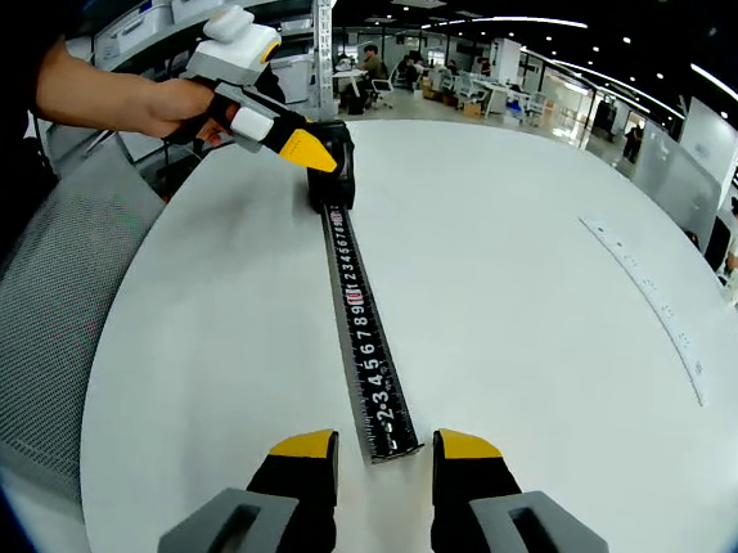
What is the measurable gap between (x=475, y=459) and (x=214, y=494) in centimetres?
13.8

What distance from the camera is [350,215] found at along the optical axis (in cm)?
26.3

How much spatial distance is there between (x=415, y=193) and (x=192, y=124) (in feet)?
0.811

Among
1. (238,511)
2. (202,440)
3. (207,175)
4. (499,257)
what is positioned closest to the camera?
(238,511)

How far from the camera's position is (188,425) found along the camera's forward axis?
12.2 centimetres

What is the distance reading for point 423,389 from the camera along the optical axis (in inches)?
5.63

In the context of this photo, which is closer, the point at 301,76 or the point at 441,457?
the point at 441,457

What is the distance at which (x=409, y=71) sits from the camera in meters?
4.337

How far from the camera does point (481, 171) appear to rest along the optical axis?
1.158 feet

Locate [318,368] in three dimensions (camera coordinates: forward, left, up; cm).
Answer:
(15.3, 3.1, -5.4)

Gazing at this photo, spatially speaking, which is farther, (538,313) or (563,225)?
(563,225)

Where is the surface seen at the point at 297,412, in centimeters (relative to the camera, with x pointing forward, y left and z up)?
(13.4, 4.1, -7.4)

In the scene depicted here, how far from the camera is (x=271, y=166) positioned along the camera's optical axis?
37.4cm

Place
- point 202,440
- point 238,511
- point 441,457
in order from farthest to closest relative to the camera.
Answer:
point 202,440
point 441,457
point 238,511

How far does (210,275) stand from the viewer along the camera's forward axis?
21.0 cm

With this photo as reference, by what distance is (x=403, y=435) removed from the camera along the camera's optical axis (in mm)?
115

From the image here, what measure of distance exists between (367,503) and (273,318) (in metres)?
0.131

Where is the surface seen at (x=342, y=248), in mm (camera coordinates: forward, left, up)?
(214, 21, 22)

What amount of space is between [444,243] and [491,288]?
0.197 ft

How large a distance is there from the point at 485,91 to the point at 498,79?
2.122 feet

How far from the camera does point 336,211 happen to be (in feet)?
0.827

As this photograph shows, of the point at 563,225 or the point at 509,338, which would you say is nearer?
the point at 509,338

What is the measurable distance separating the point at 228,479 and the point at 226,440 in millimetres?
23
